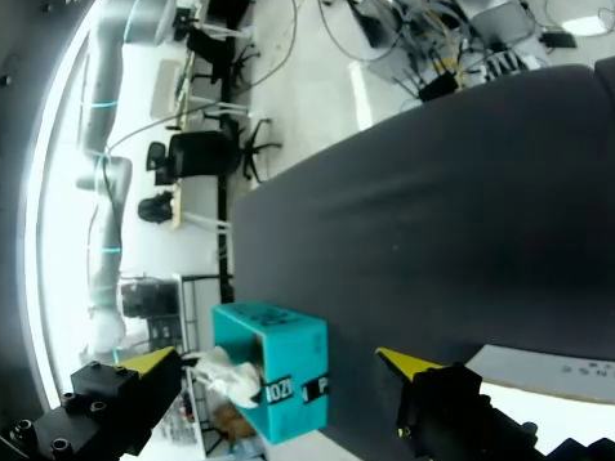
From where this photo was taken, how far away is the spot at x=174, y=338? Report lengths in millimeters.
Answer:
Approximately 2486 mm.
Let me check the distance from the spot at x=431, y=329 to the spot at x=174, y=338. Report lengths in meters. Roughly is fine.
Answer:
Best guess: 2.83 m.
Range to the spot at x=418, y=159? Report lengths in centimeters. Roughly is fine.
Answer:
Estimated at 40 cm.
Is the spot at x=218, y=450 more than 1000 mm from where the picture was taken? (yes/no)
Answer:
yes
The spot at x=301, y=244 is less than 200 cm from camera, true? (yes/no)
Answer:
yes
